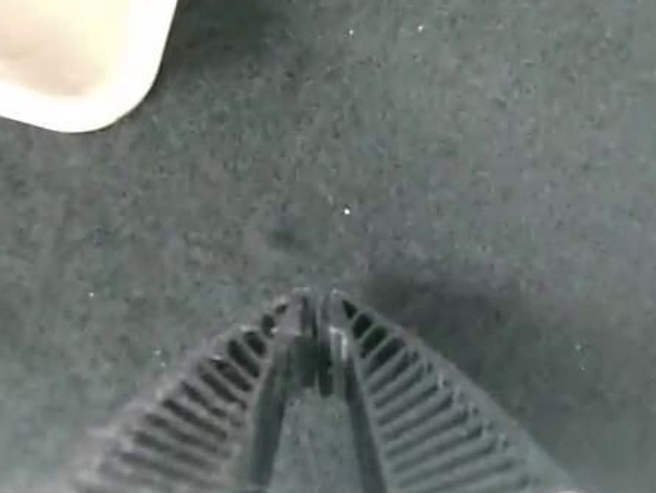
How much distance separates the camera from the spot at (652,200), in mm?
162 mm

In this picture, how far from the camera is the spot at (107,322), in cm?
16.7 cm

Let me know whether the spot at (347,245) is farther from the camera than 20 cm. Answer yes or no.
no

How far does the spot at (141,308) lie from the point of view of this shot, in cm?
16.6 cm

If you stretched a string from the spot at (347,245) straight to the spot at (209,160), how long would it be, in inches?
1.6 in

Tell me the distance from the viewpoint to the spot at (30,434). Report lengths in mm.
164 mm

